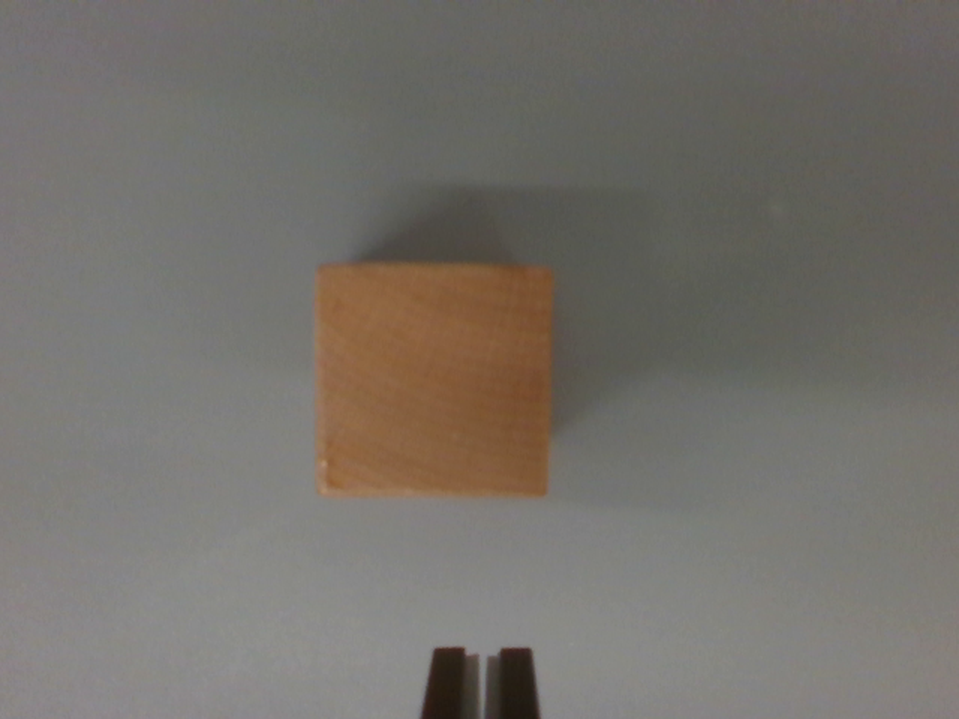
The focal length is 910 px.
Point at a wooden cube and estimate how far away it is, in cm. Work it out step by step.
Position in the image: (435, 352)
Endpoints: (316, 379), (549, 379)
Apparent size = 549 − 316 = 233 px
True size ≈ 4.3 cm
Depth = focal length × true size ÷ apparent size = 910 × 4.3 ÷ 233 = 16.8 cm
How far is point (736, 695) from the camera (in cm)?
22.1
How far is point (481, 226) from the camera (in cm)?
20.9
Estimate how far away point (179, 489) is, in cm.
20.9
